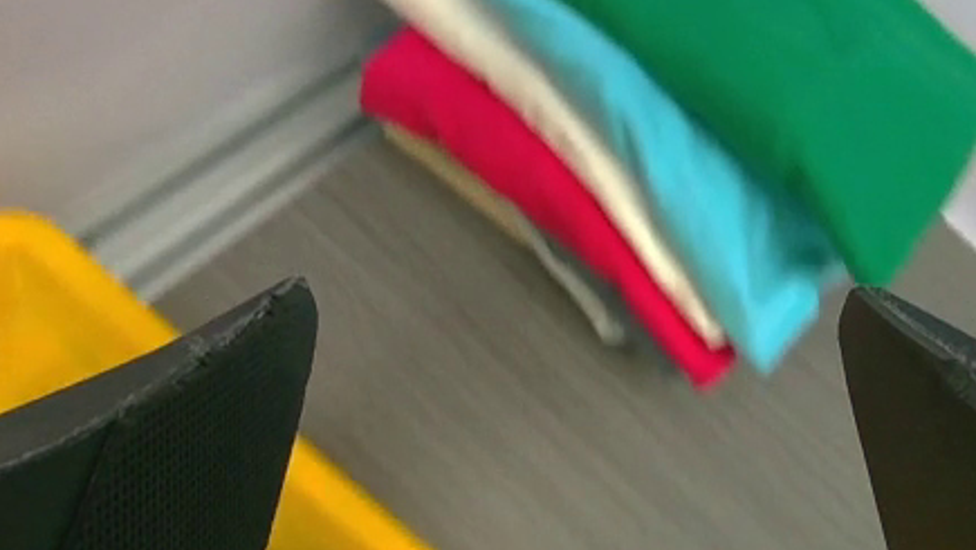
- Looking at this photo, what's the depth of the green cloth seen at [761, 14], in cm? Round it. Number only.
= 39
- Is the yellow tray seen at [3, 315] beyond where the jaws end up after a 20 centimeters advance along their pointing direction?
= No
- so is the green cloth left of the tool tip or what
= No
